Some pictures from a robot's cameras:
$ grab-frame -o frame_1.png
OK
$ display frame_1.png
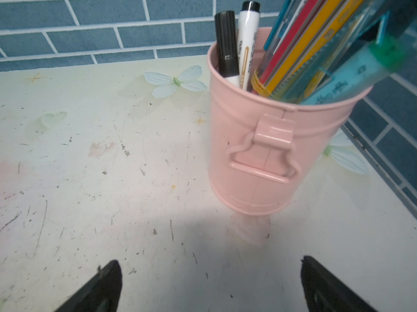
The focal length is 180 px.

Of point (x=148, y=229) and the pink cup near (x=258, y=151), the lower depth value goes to the pink cup near (x=258, y=151).
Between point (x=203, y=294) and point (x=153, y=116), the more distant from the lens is point (x=153, y=116).
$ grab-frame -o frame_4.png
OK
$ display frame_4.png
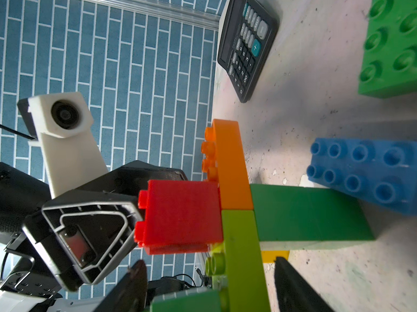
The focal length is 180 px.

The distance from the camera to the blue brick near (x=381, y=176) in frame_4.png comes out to nine centimetres.
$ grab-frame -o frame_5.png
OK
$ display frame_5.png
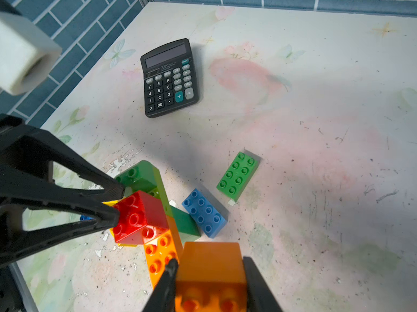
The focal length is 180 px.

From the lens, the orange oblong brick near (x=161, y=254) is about fifteen centimetres away.
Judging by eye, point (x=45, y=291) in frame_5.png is thirty centimetres from the camera.
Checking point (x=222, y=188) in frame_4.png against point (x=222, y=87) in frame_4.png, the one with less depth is point (x=222, y=188) in frame_4.png.
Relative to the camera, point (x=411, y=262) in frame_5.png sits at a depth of nineteen centimetres.
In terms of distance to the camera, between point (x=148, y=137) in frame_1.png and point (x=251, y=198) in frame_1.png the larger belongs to point (x=148, y=137) in frame_1.png.
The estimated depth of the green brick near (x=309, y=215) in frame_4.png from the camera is eleven centimetres.
